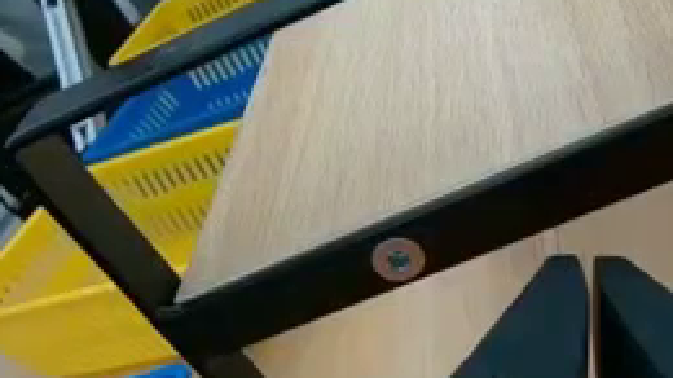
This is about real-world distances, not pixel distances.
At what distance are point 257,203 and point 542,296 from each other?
75 millimetres

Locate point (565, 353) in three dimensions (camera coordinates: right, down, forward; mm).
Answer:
(20, 15, 73)

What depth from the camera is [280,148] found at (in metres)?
0.169

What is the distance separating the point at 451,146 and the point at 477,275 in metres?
0.212

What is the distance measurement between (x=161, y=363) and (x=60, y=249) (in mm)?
111

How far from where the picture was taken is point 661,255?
293mm

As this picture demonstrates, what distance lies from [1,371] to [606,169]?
435 millimetres

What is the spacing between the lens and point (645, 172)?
11.7 centimetres

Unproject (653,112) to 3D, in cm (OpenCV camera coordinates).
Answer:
(4.5, -1.1, 11.5)

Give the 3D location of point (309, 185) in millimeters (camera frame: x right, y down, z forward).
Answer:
(-4, -1, 151)

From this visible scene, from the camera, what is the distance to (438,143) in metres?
0.140

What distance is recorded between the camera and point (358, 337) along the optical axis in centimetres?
35.1

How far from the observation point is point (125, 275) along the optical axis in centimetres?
13.8

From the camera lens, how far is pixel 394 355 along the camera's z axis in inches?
12.94

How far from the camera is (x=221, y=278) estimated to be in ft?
0.463

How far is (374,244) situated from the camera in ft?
0.429

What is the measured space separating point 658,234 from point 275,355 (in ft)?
0.553
